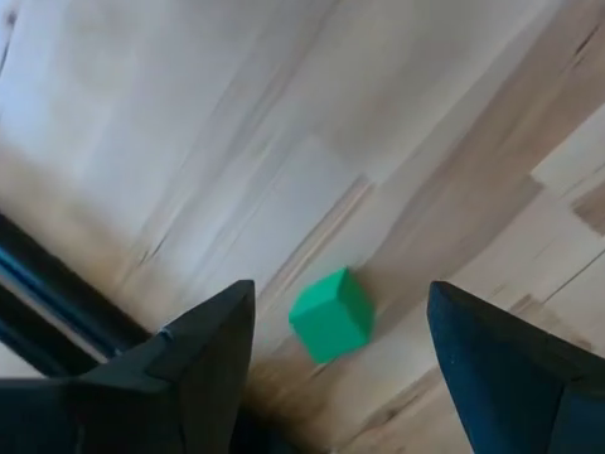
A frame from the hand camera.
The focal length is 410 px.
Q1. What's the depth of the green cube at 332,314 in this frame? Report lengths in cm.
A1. about 19.5 centimeters

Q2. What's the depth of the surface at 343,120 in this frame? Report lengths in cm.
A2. about 19.3 centimeters

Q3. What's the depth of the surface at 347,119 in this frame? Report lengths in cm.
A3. about 19.2 centimeters

